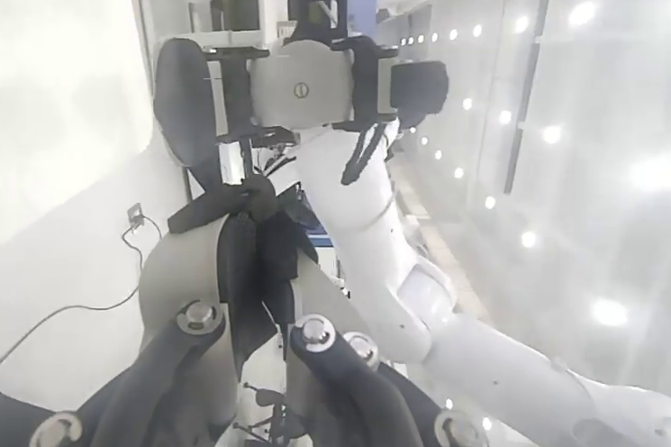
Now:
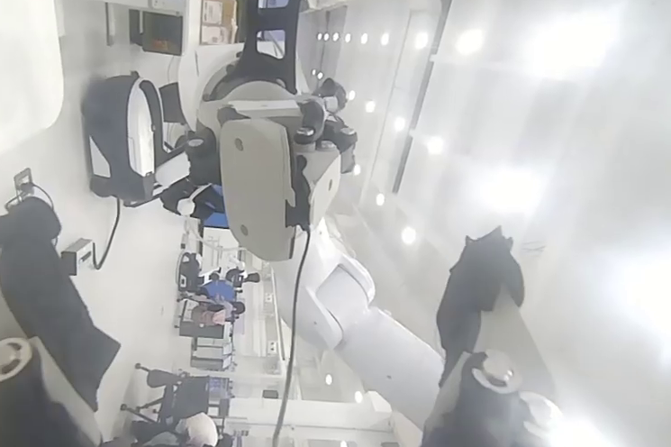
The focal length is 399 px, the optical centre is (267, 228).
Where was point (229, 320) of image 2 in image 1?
hidden
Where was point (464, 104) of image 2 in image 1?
[583, 83]
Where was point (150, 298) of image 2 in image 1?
hidden
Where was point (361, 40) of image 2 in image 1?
[450, 36]
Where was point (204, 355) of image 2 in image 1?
hidden
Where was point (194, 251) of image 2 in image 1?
hidden
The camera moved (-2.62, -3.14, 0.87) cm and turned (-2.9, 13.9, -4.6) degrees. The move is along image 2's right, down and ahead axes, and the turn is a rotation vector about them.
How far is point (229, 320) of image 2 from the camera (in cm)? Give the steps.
In image 1: hidden, so can't triangulate
Depth by eye ≈ 587.2 cm
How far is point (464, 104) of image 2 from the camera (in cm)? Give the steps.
In image 1: (583, 83)
Lens distortion: small
Without the rotation = (583, 83) rotated by (2.9, -13.9, 4.6) degrees = (462, 101)
Parallax in y = 101 - 104 = -3 px, too small to triangulate
Depth by eye ≈ 537.3 cm
